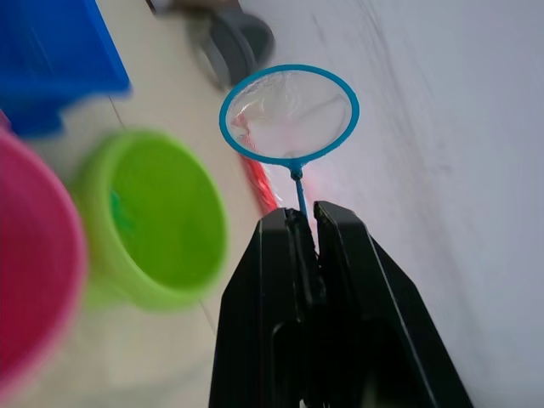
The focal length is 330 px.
whats closer to the camera pixel [282, 143] or pixel [373, 243]
pixel [373, 243]
Say the depth of pixel [410, 155]. Give it in m. Leave out the unit.
0.64
Is pixel [242, 202] set back farther from the camera than pixel [351, 47]?
no
